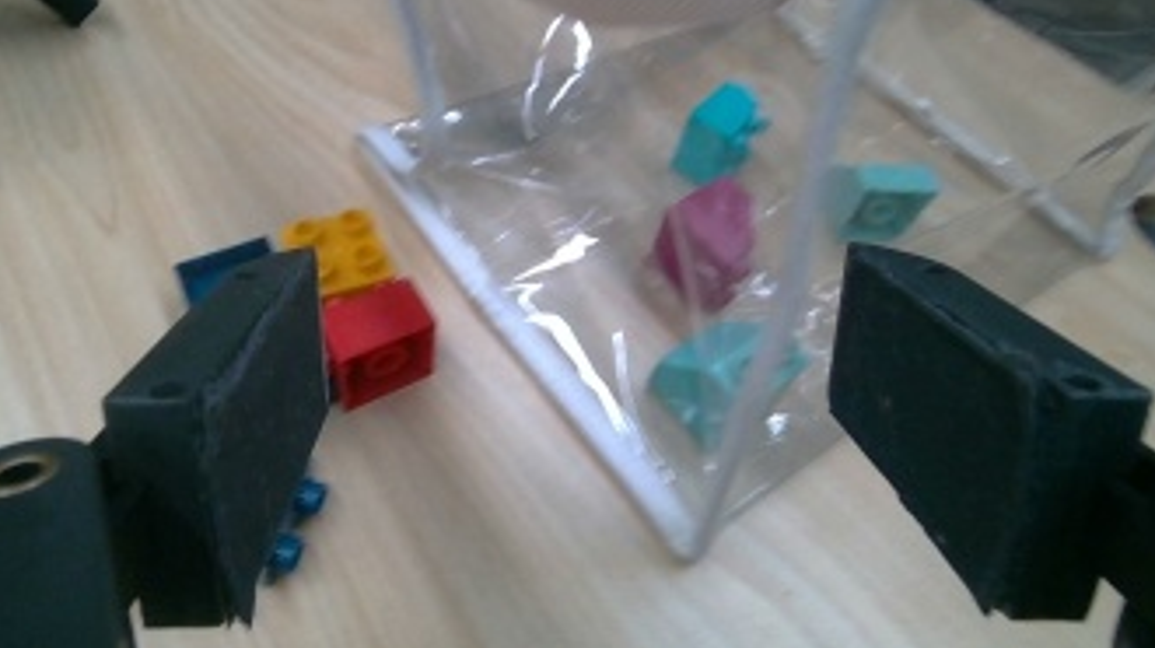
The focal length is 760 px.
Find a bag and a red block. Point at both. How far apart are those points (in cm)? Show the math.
Bag: at (740, 89), depth ≈ 31.3 cm
Red block: at (376, 320), depth ≈ 22.4 cm
Gap across the image ≈ 15.9 cm
Depth gap = 31.3 - 22.4 = 8.9 cm
Total distance = sqrt(gap across the image^2 + depth gap^2) = sqrt(15.9^2 + 8.9^2) = 18.2 cm
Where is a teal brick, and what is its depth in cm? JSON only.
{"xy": [698, 380], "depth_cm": 23.3}
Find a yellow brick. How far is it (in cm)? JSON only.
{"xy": [341, 236], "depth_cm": 25.6}
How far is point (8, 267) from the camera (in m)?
0.257
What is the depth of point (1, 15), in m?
0.339
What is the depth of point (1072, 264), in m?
0.315
